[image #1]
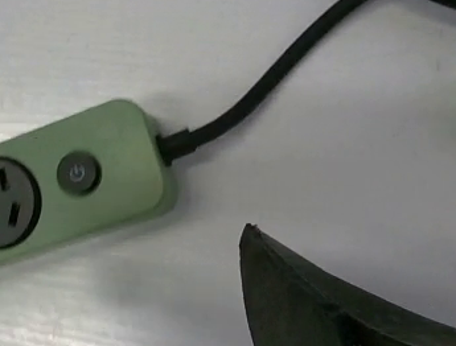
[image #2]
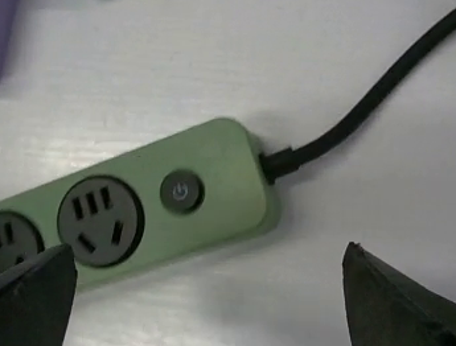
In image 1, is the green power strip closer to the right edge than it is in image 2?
no
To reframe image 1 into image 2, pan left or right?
left
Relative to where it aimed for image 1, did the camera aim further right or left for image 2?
left
